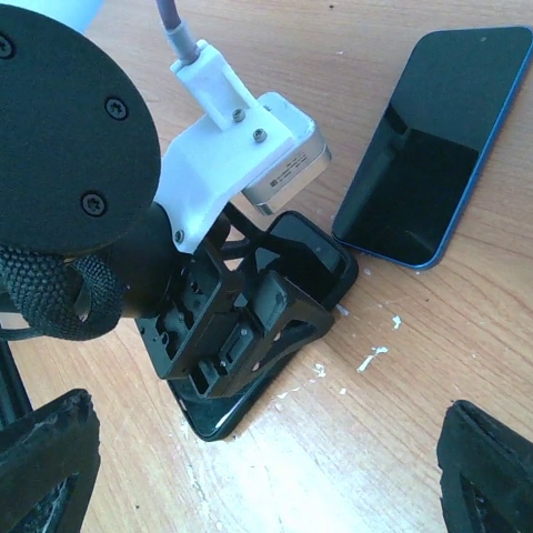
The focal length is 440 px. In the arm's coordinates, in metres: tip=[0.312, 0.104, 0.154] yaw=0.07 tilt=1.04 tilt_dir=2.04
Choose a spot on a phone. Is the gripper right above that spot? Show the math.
Phone: at (419, 169)
Where the gripper would land: (444, 438)
Gap right in the picture ≈ 0.013 m (as if seen from straight overhead; perspective puts the point's pixel left of the landing spot)
Gap up in the picture ≈ 0.143 m
Picture right, in the arm's axes = (cos(yaw), sin(yaw)) = (cos(0.07), sin(0.07)) = (0.998, 0.070)
Picture up, in the arm's axes = (-sin(yaw), cos(yaw)) = (-0.070, 0.998)
Move = gap right * picture right + gap up * picture up = 0.013 * (0.998, 0.070) + 0.143 * (-0.070, 0.998) = (0.003, 0.144) m
Goal = tip + move = (0.312, 0.104) + (0.003, 0.144) = (0.315, 0.248) m
Distance to move = sqrt(0.003^2 + 0.144^2) = 0.144 m
Lined up (within 0.02 m)? 0.144 >= 0.02, so no
